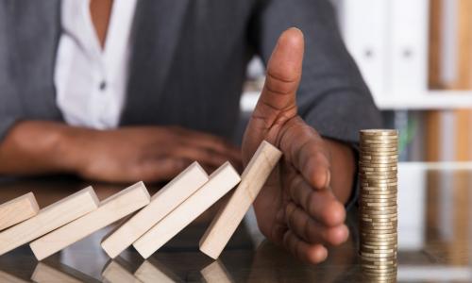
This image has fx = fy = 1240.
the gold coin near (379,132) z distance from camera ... 70.1 cm
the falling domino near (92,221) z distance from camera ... 72.7 cm
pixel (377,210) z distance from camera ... 70.4 cm
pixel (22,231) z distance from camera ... 73.1 cm
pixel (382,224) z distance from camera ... 70.3 cm
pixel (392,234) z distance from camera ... 70.7 cm
